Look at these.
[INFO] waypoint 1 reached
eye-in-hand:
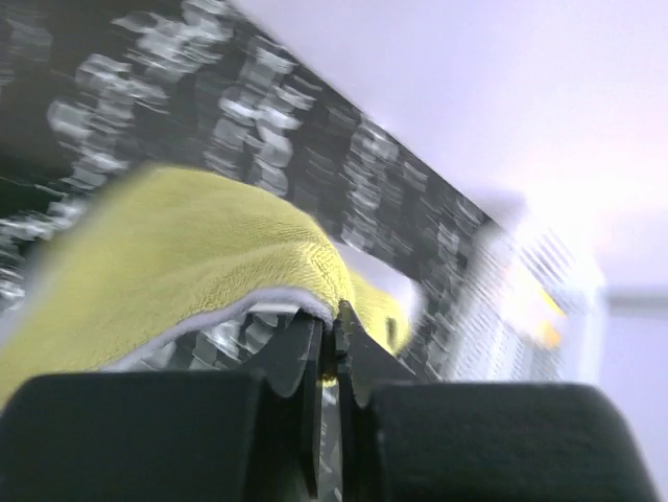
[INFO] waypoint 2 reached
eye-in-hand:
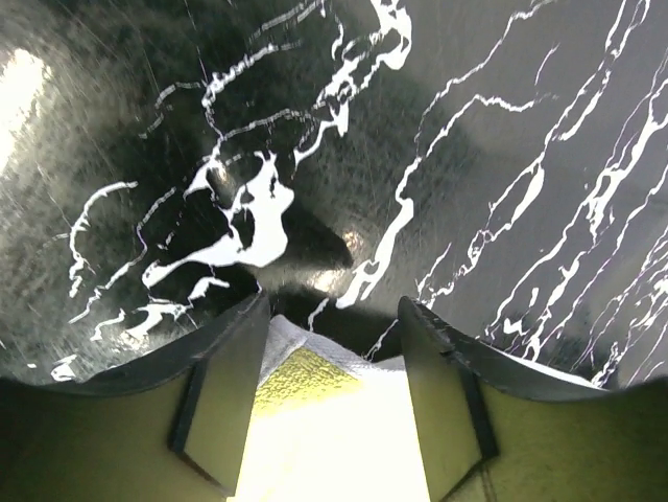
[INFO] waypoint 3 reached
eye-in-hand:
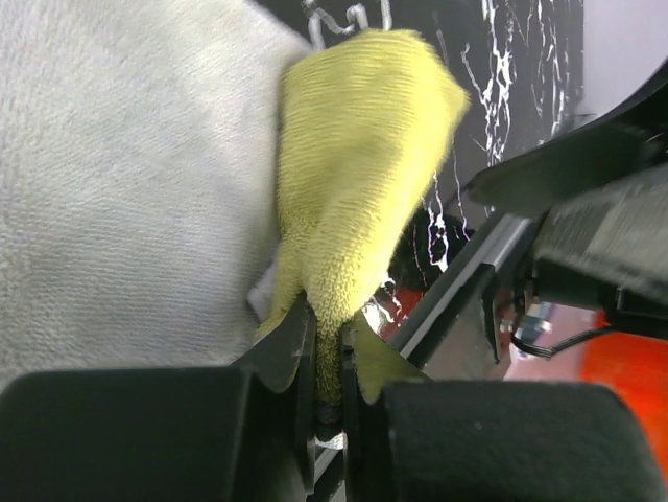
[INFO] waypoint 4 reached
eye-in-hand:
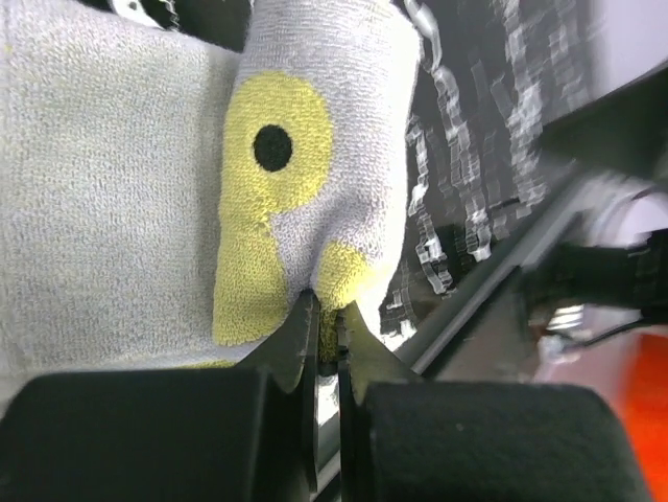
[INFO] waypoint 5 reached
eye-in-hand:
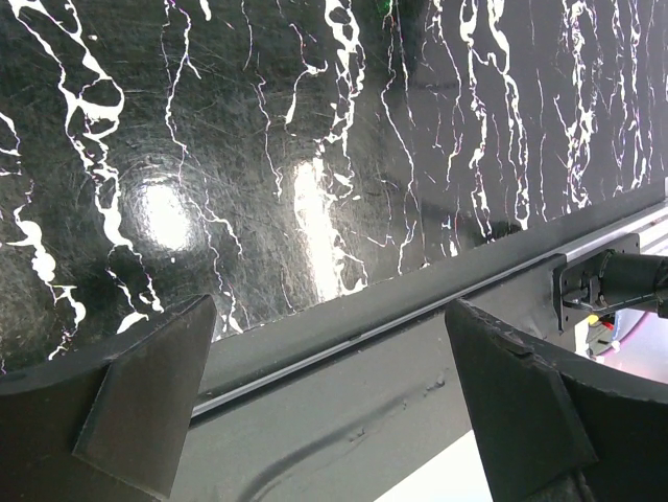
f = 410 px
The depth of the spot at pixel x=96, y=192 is 19.4 centimeters.
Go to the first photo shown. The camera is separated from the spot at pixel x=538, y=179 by 54.2 centimeters.
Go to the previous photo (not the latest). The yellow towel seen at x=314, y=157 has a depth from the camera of 12.7 centimeters.
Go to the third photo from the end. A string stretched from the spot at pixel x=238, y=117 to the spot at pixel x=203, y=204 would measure 3.3 centimeters.
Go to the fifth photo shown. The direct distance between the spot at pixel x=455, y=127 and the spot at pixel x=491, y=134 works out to 4.7 centimeters.
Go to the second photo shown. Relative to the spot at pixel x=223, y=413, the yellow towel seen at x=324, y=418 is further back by 10.2 centimeters.
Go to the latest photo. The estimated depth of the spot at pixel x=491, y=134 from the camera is 35.6 centimeters.
